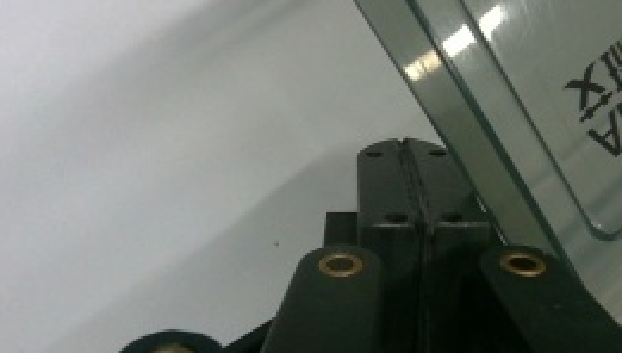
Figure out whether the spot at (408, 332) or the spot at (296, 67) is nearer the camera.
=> the spot at (408, 332)
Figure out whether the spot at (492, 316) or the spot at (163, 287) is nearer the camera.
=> the spot at (492, 316)
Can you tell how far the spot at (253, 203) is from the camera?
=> ~0.110 m
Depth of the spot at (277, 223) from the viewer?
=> ~0.109 m
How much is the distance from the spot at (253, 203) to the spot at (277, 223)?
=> ~0.006 m
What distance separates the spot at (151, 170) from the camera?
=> ~0.111 m
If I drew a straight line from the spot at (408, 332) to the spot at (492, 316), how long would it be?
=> ~0.017 m
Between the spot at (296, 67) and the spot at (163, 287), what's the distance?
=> ~0.055 m
